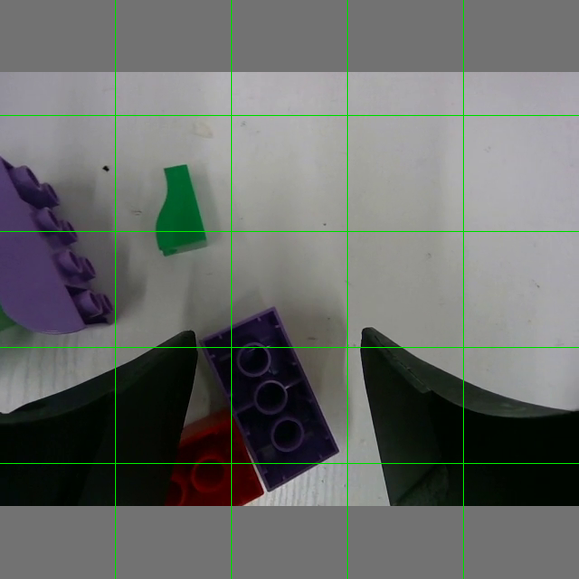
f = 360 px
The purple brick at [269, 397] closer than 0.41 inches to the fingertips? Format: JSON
{"estimate": false}
